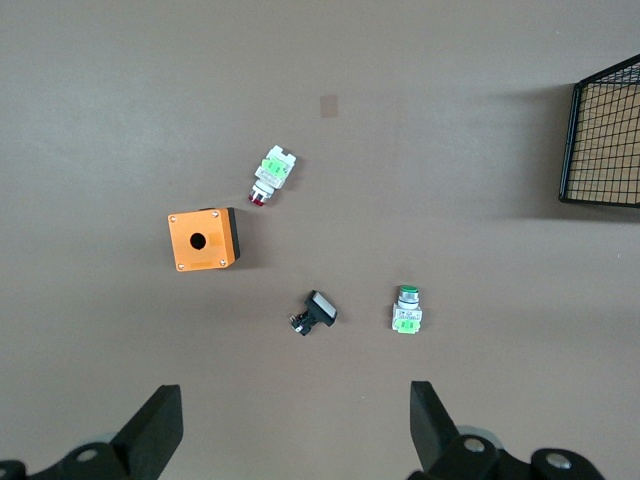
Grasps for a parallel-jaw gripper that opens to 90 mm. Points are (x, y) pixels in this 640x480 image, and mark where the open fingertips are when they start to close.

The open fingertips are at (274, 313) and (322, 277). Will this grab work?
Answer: No

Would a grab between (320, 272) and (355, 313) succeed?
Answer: No

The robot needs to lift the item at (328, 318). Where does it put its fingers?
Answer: [[300, 291], [338, 325]]

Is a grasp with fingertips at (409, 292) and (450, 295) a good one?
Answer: No

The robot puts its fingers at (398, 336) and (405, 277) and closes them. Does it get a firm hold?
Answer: Yes

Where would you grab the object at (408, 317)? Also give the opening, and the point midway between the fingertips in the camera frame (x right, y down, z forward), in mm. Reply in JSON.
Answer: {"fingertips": [[385, 305], [426, 308]], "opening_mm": 59, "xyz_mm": [120, 91, 562]}

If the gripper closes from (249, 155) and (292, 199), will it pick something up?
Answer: Yes

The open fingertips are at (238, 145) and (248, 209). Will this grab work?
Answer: No

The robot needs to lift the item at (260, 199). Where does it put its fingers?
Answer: [[253, 166], [290, 188]]

